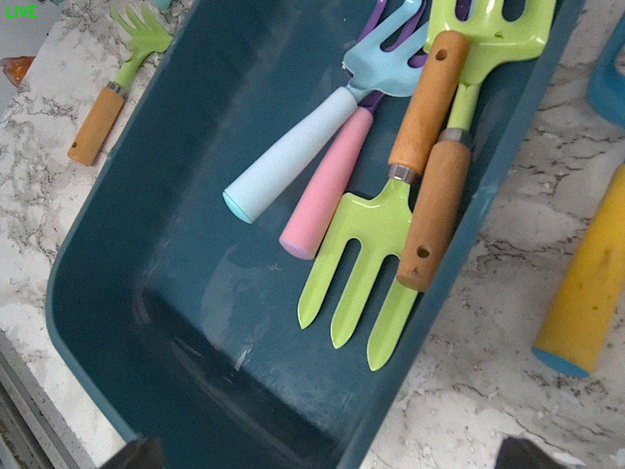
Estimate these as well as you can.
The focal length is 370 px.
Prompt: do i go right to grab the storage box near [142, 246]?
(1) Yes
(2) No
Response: 2

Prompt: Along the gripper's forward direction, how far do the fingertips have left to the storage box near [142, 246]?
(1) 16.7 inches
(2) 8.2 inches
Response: 2

